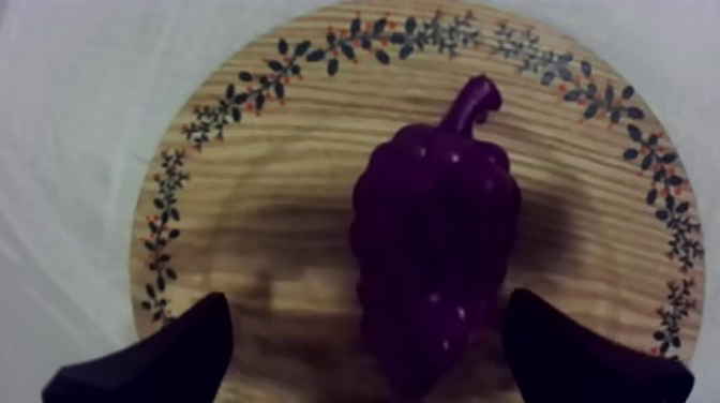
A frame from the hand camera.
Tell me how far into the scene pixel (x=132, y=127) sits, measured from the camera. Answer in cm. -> 23.8 cm
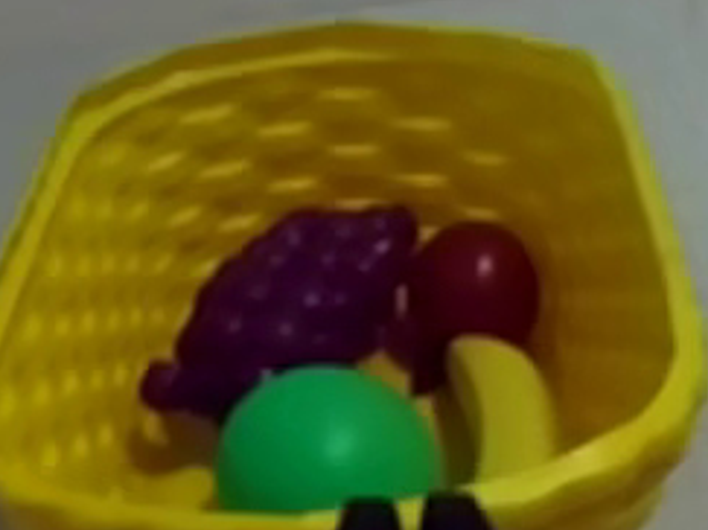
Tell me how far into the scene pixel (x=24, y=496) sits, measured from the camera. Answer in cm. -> 22.7 cm
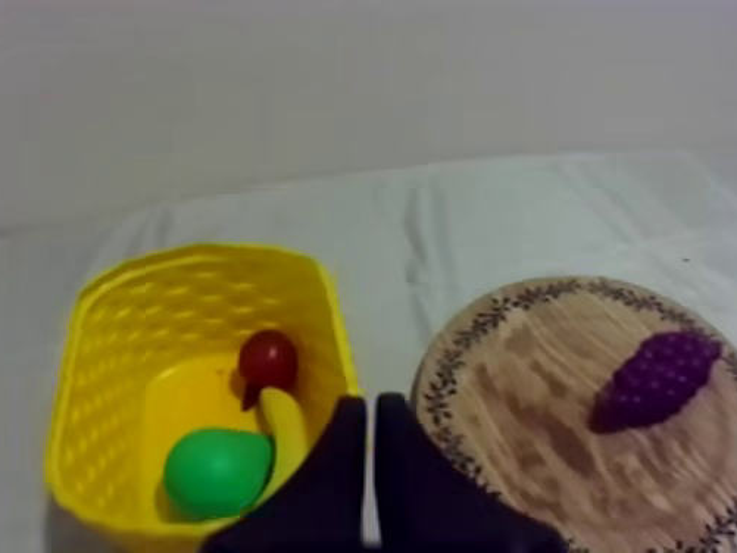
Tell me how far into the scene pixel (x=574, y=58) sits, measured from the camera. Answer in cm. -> 66.7 cm
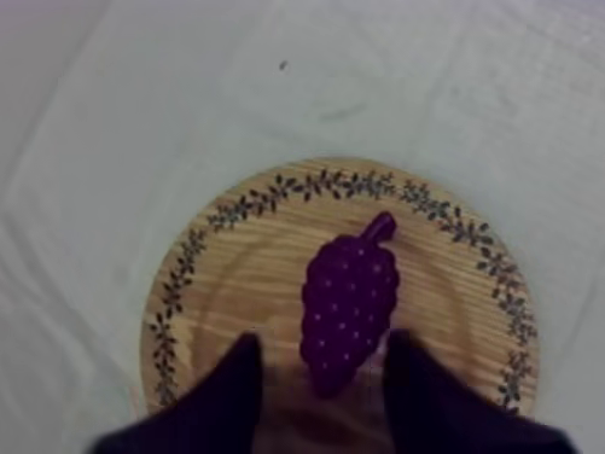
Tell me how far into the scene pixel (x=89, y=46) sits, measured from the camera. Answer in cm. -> 51.0 cm
